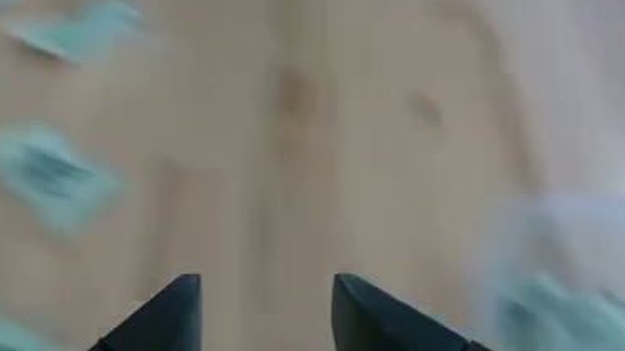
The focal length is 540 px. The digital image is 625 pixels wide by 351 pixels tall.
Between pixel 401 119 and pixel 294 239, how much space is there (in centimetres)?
8.9

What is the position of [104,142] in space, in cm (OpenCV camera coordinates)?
(-9.4, -1.5, 23.8)

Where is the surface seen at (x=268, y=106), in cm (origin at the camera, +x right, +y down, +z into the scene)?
(-2.2, -3.4, 26.8)

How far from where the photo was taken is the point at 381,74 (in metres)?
0.29

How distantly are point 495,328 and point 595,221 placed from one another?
7.8 centimetres

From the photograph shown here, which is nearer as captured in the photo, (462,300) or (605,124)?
(462,300)

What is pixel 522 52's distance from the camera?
323 mm

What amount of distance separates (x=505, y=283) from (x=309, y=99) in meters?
0.12

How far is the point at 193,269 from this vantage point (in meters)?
0.21

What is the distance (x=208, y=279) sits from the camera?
0.688ft

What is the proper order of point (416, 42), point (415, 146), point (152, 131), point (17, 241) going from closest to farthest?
point (17, 241) < point (152, 131) < point (415, 146) < point (416, 42)

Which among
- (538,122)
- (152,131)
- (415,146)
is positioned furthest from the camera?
(538,122)

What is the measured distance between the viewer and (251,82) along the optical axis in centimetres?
27.5

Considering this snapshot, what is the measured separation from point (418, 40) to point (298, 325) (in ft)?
0.59

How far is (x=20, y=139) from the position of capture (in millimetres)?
228

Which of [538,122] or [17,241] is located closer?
[17,241]

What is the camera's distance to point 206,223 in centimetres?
22.4

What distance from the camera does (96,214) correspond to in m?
0.22

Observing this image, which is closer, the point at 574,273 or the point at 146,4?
the point at 574,273

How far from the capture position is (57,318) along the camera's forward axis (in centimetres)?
18.9

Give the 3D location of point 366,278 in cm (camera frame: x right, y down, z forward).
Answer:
(2.1, 4.2, 22.4)

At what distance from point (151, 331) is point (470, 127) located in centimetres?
23.4

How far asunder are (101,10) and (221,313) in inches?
7.15
